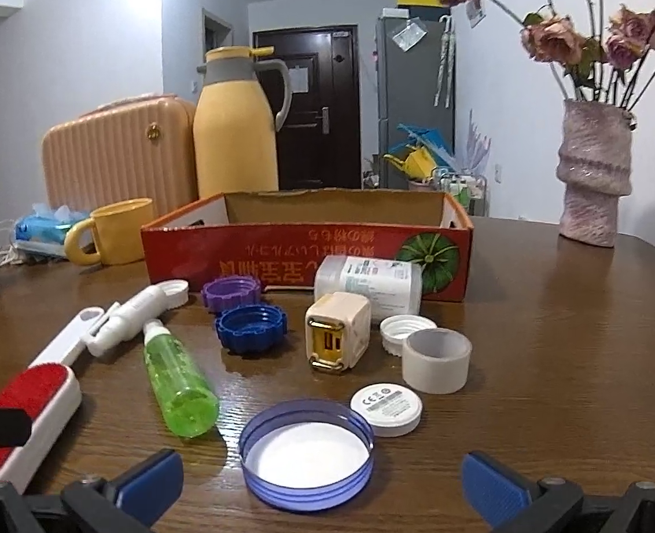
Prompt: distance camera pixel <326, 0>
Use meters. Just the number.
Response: 4.27

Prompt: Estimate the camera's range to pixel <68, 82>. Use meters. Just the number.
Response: 2.67

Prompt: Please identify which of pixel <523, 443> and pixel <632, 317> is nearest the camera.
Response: pixel <523, 443>

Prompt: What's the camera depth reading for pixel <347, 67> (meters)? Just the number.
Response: 4.53

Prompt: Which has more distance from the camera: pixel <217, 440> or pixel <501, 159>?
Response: pixel <501, 159>

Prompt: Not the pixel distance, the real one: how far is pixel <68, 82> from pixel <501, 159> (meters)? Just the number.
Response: 3.03

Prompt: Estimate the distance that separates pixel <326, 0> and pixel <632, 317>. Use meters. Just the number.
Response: 5.02

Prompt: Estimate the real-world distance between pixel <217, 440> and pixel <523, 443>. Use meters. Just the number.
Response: 0.17

